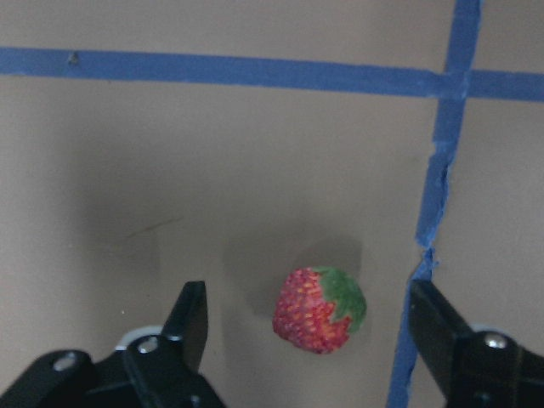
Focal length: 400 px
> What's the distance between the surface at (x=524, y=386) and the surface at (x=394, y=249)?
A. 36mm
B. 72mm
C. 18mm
B. 72mm
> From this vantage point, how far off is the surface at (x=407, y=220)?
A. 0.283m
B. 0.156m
B. 0.156m
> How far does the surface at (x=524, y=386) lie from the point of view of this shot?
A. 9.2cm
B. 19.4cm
A. 9.2cm
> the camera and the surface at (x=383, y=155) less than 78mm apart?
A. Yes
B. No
B. No
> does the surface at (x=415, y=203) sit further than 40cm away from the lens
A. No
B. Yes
A. No
